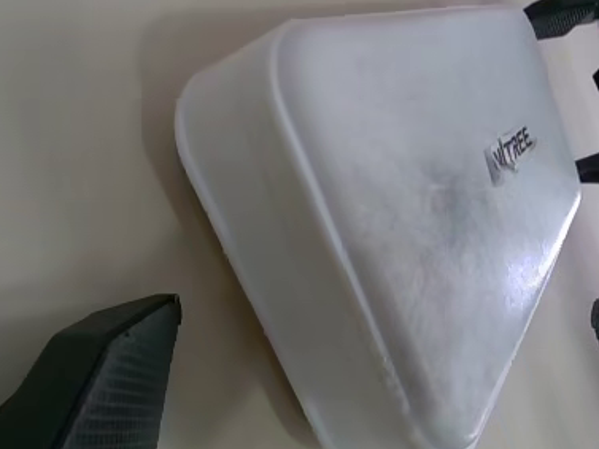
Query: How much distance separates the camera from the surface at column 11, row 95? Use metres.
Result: The depth is 0.095 m.
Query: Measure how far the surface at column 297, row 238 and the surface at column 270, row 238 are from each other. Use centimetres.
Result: Best guess: 0.5 cm.
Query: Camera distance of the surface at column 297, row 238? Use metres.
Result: Depth: 0.098 m.
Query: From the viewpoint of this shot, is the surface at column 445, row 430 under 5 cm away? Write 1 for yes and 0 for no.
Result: 0
